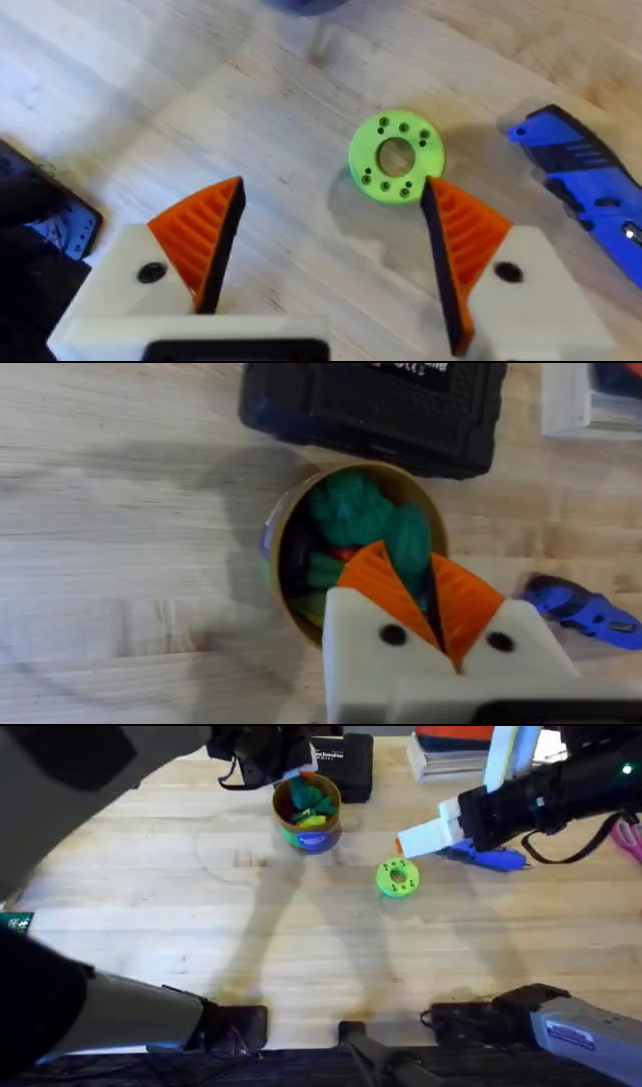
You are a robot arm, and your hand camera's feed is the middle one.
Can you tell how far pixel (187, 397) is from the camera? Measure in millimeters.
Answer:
295 mm.
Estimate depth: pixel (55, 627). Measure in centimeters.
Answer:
27.3 cm.
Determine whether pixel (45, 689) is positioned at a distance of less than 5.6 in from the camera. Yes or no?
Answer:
No
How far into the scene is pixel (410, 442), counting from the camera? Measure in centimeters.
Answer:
Approximately 30.2 cm.
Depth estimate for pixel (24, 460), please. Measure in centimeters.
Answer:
Somewhere near 25.9 cm.
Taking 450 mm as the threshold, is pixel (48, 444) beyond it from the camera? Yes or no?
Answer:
No
